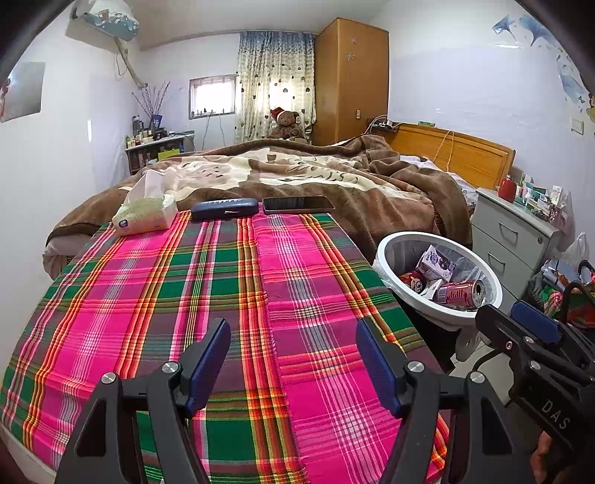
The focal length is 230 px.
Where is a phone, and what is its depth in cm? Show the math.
Position in the image: (275, 204)
Edge pixels: (263, 206), (332, 204)
Size in pixels = √((332 − 263)² + (206 − 204)²) = 69 px
Actual size ≈ 15.8 cm
Depth = focal length × actual size / size in pixels = 230 × 15.8 / 69 = 52.7 cm
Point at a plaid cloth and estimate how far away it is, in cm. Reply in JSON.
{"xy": [294, 410], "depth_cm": 15.6}
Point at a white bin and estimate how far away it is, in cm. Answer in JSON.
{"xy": [399, 252], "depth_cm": 42.2}
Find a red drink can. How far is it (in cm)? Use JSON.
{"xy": [468, 295], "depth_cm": 28.1}
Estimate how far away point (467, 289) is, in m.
0.28
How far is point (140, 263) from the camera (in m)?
0.32
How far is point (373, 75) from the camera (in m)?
1.56
